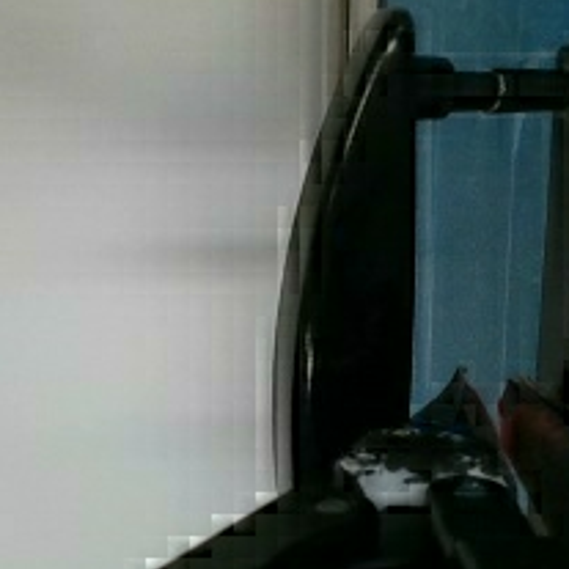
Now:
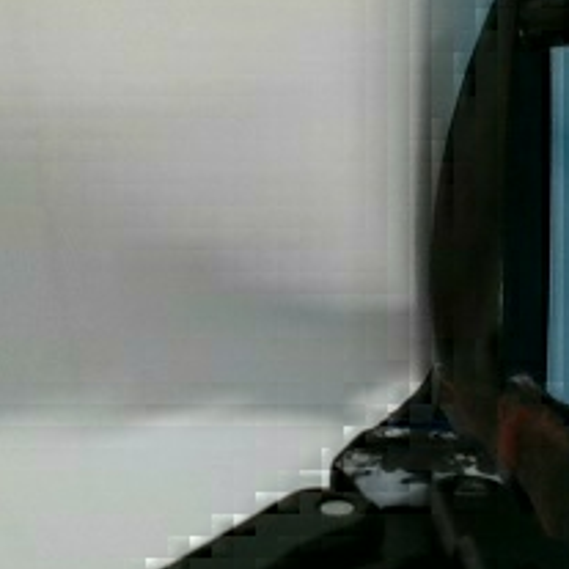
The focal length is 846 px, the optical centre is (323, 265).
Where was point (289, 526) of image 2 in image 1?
on the gripper
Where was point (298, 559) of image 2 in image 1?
on the gripper
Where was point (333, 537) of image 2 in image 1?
on the gripper
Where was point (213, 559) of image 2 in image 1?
on the gripper
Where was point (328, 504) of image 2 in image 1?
on the gripper
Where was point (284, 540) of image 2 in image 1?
on the gripper
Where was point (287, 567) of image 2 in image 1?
on the gripper
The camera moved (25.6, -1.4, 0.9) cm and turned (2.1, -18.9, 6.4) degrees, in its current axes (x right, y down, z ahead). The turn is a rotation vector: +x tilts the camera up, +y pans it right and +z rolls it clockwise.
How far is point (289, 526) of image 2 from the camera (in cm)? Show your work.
Same point in image 1: it moves with the camera, so can't triangulate
Estimated depth ≈ 10.2 cm
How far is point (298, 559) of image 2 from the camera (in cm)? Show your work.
Same point in image 1: it moves with the camera, so can't triangulate
Estimated depth ≈ 9.5 cm
